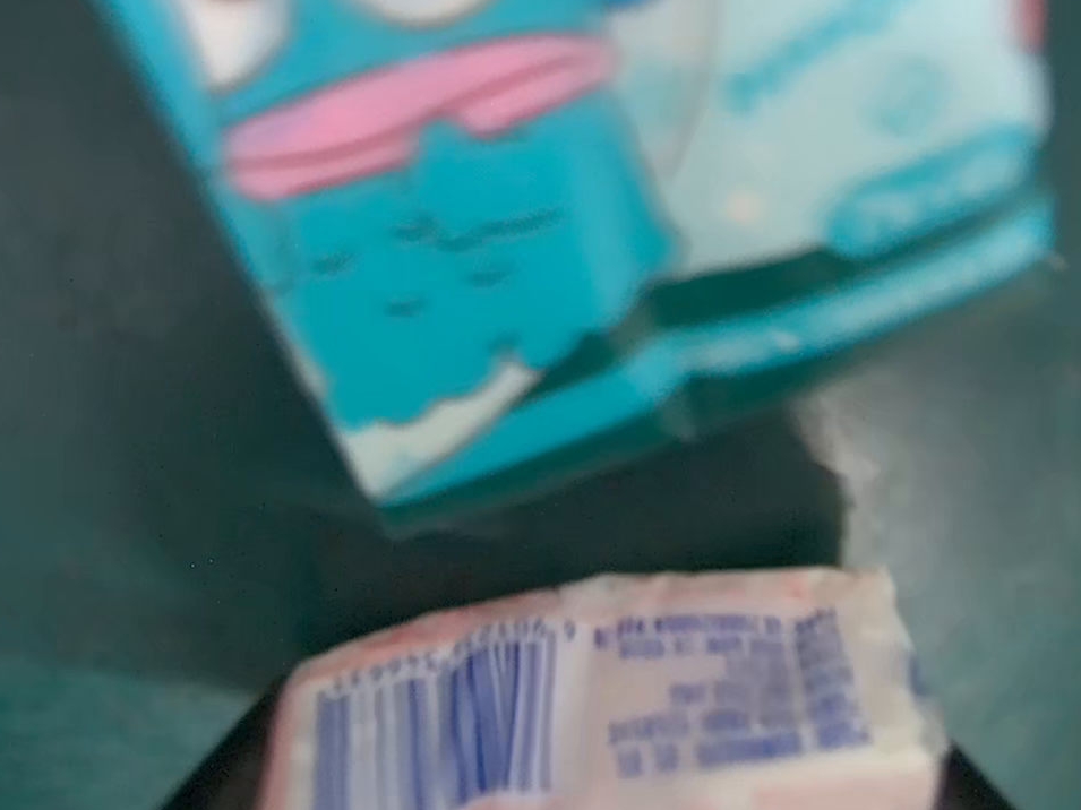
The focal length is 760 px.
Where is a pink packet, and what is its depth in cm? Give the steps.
Position in the image: (603, 785)
Edge pixels: (265, 782), (937, 782)
Size in pixels = 937 − 265 = 672 px
True size ≈ 6.3 cm
Distance = focal length × true size / size in pixels = 760 × 6.3 / 672 = 7.1 cm
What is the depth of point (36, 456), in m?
0.080
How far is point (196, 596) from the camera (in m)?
0.089
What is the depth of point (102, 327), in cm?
7.5
